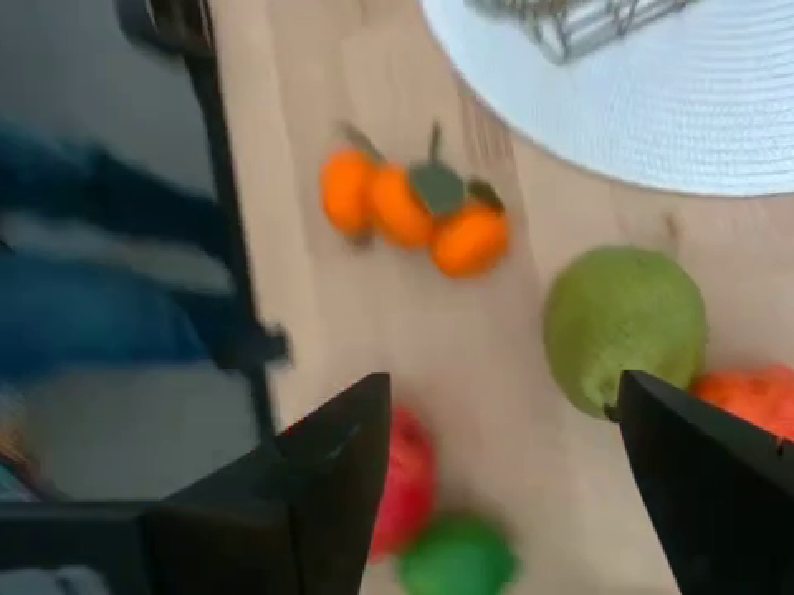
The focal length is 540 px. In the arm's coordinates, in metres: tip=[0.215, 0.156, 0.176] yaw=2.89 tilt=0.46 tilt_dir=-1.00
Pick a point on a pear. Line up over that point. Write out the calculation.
Pear: pixel (624, 324)
Going straight down, the gripper lands at: (575, 332)
Offset right in the picture ~ 0.020 m
Offset up in the picture ~ 0.004 m
Picture right, in the arm's axes = (cos(yaw), sin(yaw)) = (cos(2.89), sin(2.89)) = (-0.969, 0.249)
Picture up, in the arm's axes = (-sin(yaw), cos(yaw)) = (-0.249, -0.969)
Move = offset right * picture right + offset up * picture up = 0.020 * (-0.969, 0.249) + 0.004 * (-0.249, -0.969) = (-0.020, 0.001) m
Target = tip + move = (0.215, 0.156) + (-0.020, 0.001) = (0.195, 0.157) m
Distance to move = sqrt((-0.020)**2 + 0.001**2) = 0.02002 m
Lined up already (within 0.02 m)? 0.02002 >= 0.02, so no
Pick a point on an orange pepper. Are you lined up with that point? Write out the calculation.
Orange pepper: pixel (773, 410)
Going straight down, the gripper lands at: (575, 332)
Offset right in the picture ~ 0.077 m
Offset up in the picture ~ -0.032 m
Picture right, in the arm's axes = (cos(yaw), sin(yaw)) = (cos(2.89), sin(2.89)) = (-0.969, 0.249)
Picture up, in the arm's axes = (-sin(yaw), cos(yaw)) = (-0.249, -0.969)
Move = offset right * picture right + offset up * picture up = 0.077 * (-0.969, 0.249) + (-0.032) * (-0.249, -0.969) = (-0.067, 0.050) m
Target = tip + move = (0.215, 0.156) + (-0.067, 0.050) = (0.148, 0.206) m
Distance to move = sqrt((-0.067)**2 + 0.050**2) = 0.084 m
Lined up (within 0.02 m)? 0.084 >= 0.02, so no
